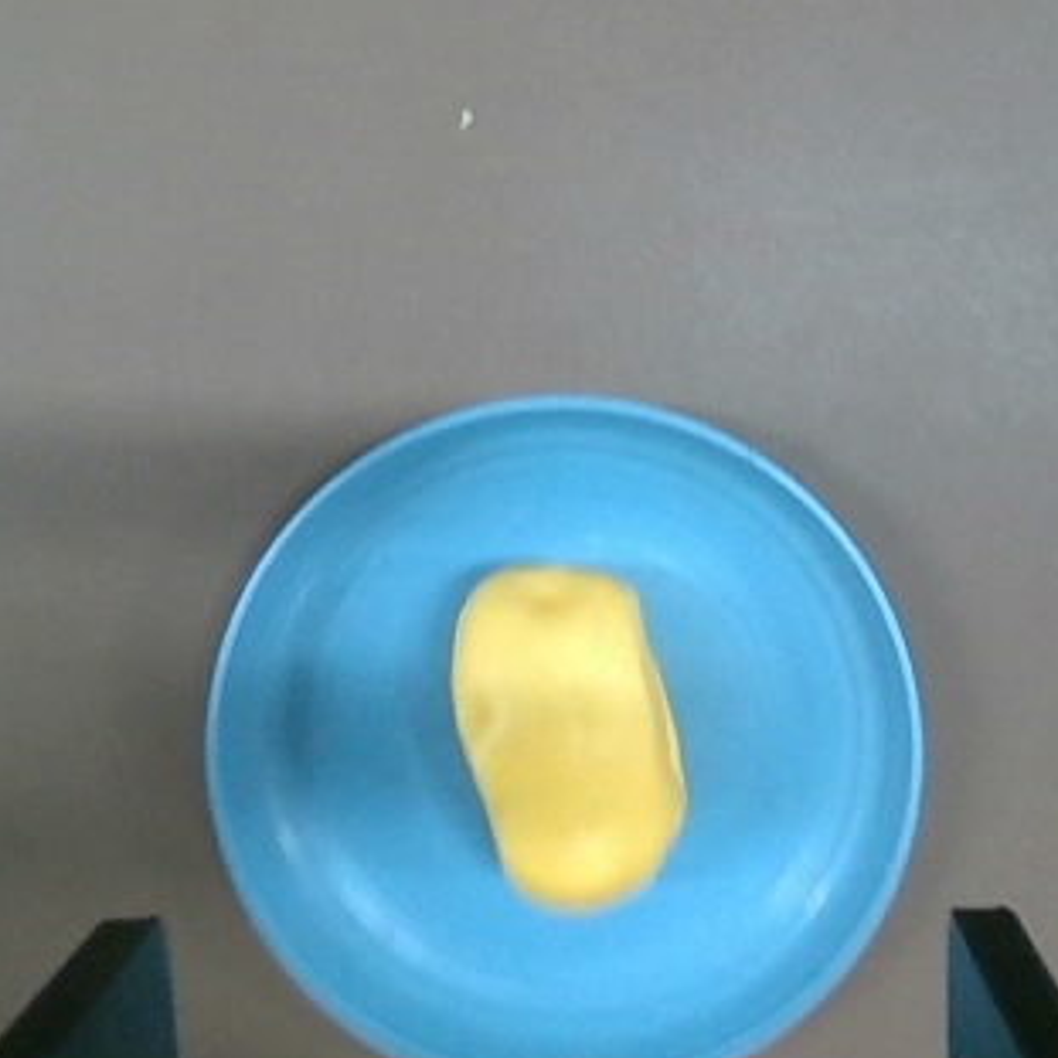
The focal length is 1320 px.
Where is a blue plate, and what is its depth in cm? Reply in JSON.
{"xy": [355, 845], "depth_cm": 37.7}
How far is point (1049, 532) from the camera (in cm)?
37.4
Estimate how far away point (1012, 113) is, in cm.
36.7
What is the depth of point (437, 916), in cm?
37.8
